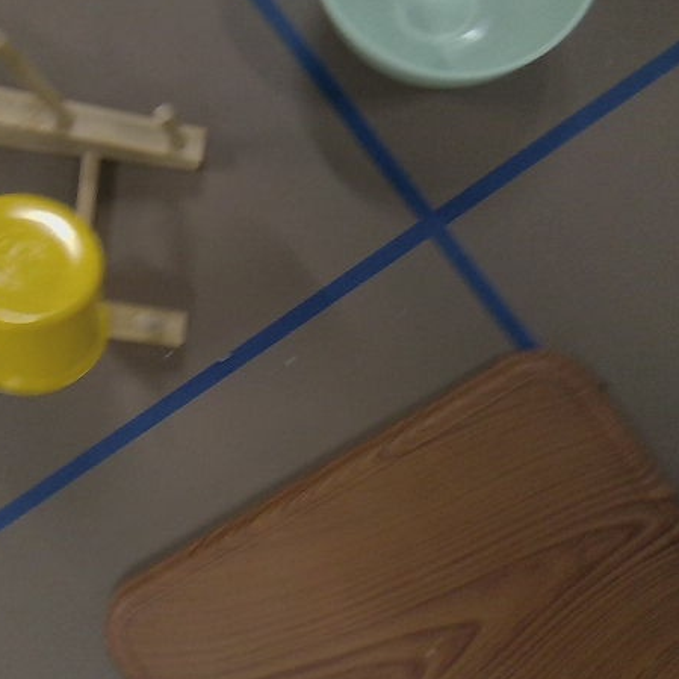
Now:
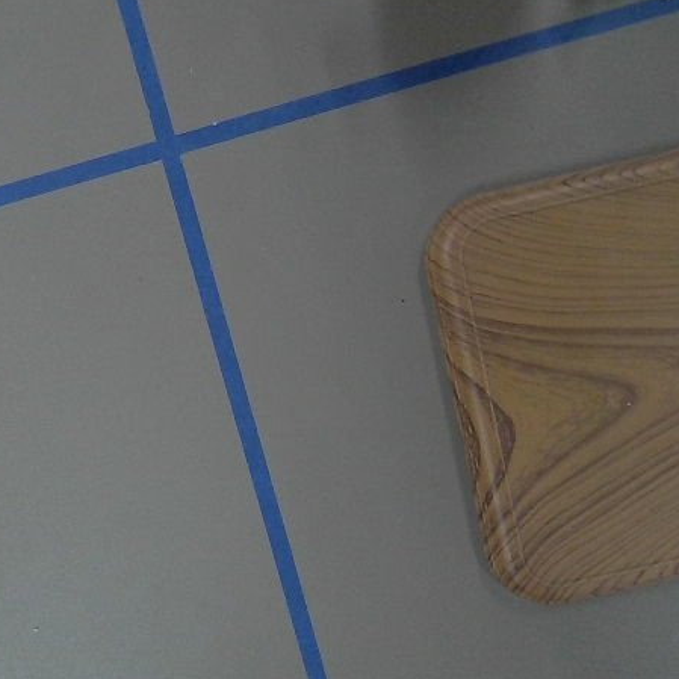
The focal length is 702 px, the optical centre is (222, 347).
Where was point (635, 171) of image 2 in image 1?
[248, 526]
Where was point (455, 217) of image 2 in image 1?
[110, 611]
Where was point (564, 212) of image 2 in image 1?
[199, 582]
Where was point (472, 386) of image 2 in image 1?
out of view
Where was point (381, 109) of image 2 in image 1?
[24, 529]
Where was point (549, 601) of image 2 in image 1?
out of view
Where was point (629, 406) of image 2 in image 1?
out of view
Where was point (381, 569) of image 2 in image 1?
out of view
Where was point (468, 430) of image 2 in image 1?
out of view
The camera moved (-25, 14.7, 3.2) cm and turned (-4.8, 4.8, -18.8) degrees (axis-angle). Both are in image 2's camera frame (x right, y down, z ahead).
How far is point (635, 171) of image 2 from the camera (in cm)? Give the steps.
Match in image 1: (248, 526)
Lens distortion: small
Without the rotation = (248, 526) rotated by (4.8, -4.8, 18.8) degrees = (141, 455)
Disparity in x = 141 - 635 = -494 px
Pixels from centre = 141 - 222 = -81 px
Depth = (focal length * move right - pixels from centre * move ahead) / disparity = (702 * (-25) - (-81) * 3.2) / (-494) = (-17550 - (-259.2)) / (-494) = -17290.8 / (-494) = 35.0 cm
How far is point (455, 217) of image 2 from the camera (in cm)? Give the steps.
Match in image 1: (110, 611)
Lens distortion: small
Without the rotation = (110, 611) rotated by (4.8, -4.8, 18.8) degrees = (-17, 493)
Disparity in x = -17 - 455 = -472 px
Pixels from centre = -17 - 222 = -239 px
Depth = (focal length * move right - pixels from centre * move ahead) / disparity = (702 * (-25) - (-239) * 3.2) / (-472) = (-17550 - (-764.8)) / (-472) = -16785.2 / (-472) = 35.6 cm
